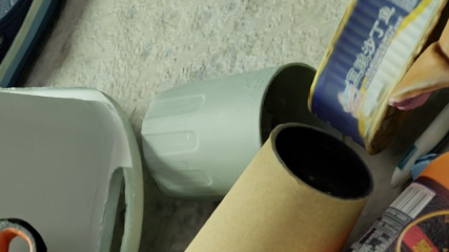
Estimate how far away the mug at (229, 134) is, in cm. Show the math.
Edge pixels: (140, 138), (313, 79)
Physical size ≈ 11.6 cm
Size in the image = √((313 - 140)² + (138 - 79)²) = 183 px
Focal length ≈ 960 px
Distance = focal length × physical size / size in the image = 960 × 11.6 / 183 = 60.9 cm
